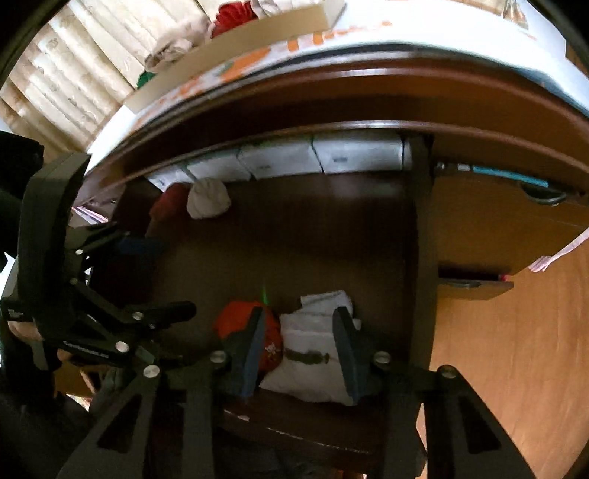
### I need to know: is the spot at pixel [134, 232] nearer the camera than the spot at pixel [245, 356] is? Return JSON.
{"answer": false}

### Taking depth into account, what's the distance between the spot at pixel [363, 117] and the spot at pixel [135, 267] in meters? Return JSON.
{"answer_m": 0.386}

### Estimate the distance from the camera to the spot at pixel [321, 197]. Answer in meters. Return JSON.
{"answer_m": 0.249}

### Find which of the spot at pixel [135, 267] and the spot at pixel [363, 117] lies farther from the camera. Return JSON.
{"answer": "spot at pixel [135, 267]"}

### At what distance from the camera does the spot at pixel [119, 202] appear in meters? Return JSON.
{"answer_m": 0.291}

### I need to know: is the spot at pixel [244, 110] over 0.21 m from the camera? Return JSON.
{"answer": false}

